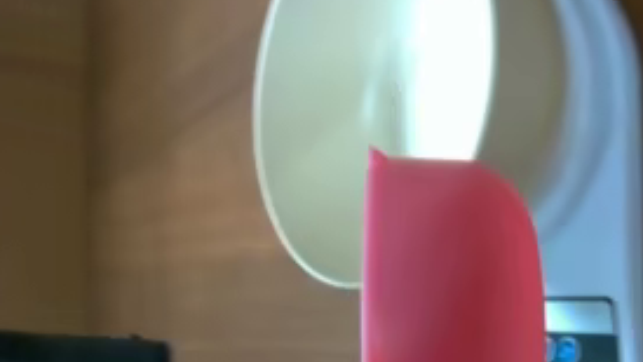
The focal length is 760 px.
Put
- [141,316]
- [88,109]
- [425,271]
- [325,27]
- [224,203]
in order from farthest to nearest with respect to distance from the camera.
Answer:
[88,109]
[141,316]
[224,203]
[325,27]
[425,271]

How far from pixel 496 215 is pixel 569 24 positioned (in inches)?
7.31

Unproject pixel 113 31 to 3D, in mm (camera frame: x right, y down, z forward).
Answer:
(-243, -173, 947)

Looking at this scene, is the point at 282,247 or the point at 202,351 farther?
the point at 202,351

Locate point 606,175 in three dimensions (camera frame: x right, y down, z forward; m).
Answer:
(0.115, -0.002, 0.300)

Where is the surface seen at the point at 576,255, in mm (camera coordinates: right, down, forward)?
(107, 31, 310)

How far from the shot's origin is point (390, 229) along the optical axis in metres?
0.134

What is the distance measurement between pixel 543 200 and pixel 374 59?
0.418 feet

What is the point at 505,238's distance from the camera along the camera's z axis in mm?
139

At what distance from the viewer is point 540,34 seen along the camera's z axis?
0.900ft

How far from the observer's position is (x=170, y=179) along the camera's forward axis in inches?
30.57

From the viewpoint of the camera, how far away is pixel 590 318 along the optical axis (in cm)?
30.3

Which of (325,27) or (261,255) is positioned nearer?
(325,27)

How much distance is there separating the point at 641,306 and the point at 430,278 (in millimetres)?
195

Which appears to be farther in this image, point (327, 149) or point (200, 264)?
point (200, 264)

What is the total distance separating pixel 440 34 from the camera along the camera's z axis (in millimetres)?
363

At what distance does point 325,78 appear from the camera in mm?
394

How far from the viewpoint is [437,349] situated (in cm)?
12.6

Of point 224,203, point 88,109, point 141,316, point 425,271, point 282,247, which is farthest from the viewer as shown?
point 88,109

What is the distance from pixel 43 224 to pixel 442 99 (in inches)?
30.01

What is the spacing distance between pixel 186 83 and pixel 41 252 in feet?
1.260

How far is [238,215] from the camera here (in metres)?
0.641

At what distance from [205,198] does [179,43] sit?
0.167 meters
